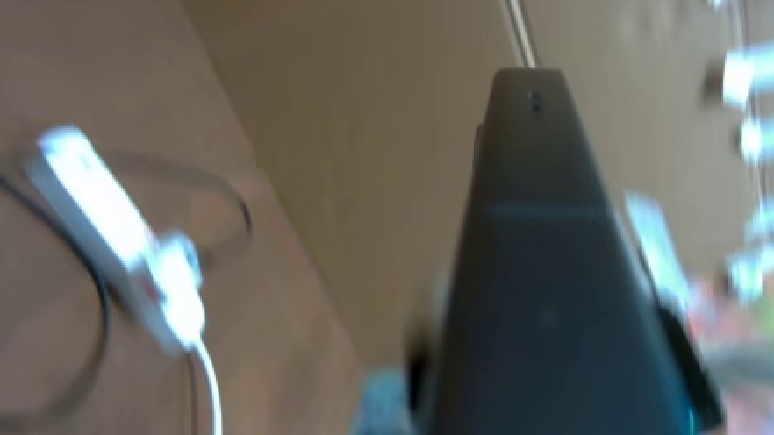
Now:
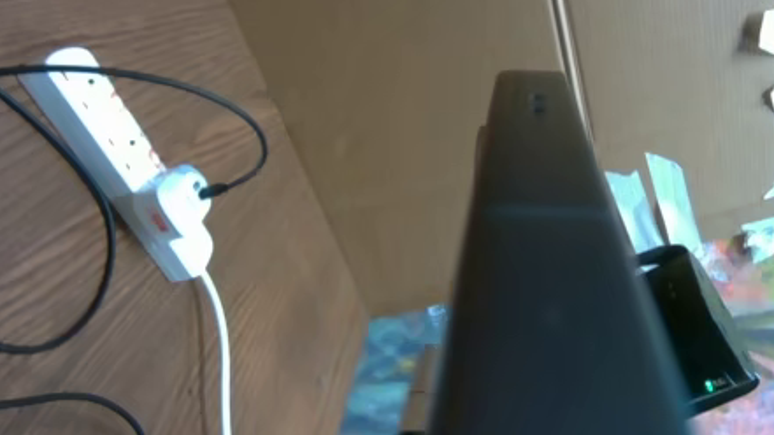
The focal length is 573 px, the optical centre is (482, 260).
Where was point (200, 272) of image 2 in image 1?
[193, 339]
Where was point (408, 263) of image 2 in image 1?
[400, 317]
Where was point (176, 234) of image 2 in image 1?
[167, 301]
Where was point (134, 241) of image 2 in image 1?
[128, 314]
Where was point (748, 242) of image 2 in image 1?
[732, 282]
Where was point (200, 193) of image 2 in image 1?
[190, 262]
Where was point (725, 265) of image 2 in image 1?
[712, 308]
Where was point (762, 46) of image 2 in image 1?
[726, 93]
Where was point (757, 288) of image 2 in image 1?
[745, 325]
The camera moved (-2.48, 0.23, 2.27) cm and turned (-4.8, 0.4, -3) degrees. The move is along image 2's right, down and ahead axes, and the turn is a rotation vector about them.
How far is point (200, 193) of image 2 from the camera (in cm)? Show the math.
Same point in image 1: (190, 262)
Lens distortion: small
Corrected for the turn = (190, 262) rotated by (4.8, -0.4, 3) degrees = (185, 198)
Disparity in x = 185 - 200 = -15 px
Pixels from centre = 185 - 482 = -297 px
Depth = (focal length * move right - pixels from centre * move ahead) / disparity = (573 * (-2.48) - (-297) * 2.27) / (-15) = (-1421.04 - (-674.19)) / (-15) = -746.85 / (-15) = 49.8 cm
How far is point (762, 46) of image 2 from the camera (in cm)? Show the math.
Same point in image 1: (726, 93)
Lens distortion: small
Corrected for the turn = (726, 93) rotated by (4.8, -0.4, 3) degrees = (738, 54)
Disparity in x = 738 - 762 = -24 px
Pixels from centre = 738 - 482 = 256 px
Depth = (focal length * move right - pixels from centre * move ahead) / disparity = (573 * (-2.48) - 256 * 2.27) / (-24) = (-1421.04 - 581.12) / (-24) = -2002.16 / (-24) = 83.4 cm
